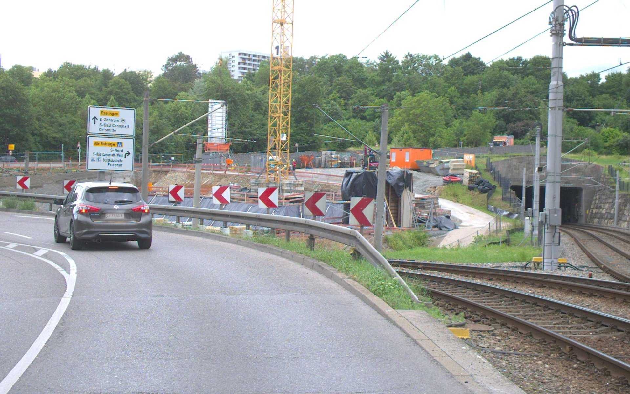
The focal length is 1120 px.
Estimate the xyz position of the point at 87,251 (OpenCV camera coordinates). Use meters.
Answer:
(-4.92, 1.26, 24.50)

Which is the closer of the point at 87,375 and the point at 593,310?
the point at 87,375

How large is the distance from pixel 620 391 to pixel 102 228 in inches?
622

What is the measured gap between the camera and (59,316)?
13.8 meters

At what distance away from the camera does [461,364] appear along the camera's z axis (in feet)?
33.9

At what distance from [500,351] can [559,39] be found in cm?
2175

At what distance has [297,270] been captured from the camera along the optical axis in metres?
21.0

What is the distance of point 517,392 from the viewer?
909 cm

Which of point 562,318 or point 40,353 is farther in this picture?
point 562,318

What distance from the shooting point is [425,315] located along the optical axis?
14.7 meters

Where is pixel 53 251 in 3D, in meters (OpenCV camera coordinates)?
(-6.09, 1.35, 26.38)

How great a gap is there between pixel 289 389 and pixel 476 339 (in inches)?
181

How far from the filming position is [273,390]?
8.90 metres

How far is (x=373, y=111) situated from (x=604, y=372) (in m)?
20.8

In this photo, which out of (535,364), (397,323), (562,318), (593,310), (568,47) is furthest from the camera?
(568,47)

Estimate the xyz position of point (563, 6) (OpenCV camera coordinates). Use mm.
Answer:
(7358, -5429, 32965)

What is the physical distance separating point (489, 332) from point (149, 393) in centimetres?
661

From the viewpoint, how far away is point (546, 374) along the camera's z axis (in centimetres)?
1103

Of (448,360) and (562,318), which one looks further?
(562,318)

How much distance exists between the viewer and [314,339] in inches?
472

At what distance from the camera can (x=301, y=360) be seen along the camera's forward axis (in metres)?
10.5

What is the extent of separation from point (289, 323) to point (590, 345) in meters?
3.87

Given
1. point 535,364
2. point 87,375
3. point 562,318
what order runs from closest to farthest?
point 87,375 < point 535,364 < point 562,318
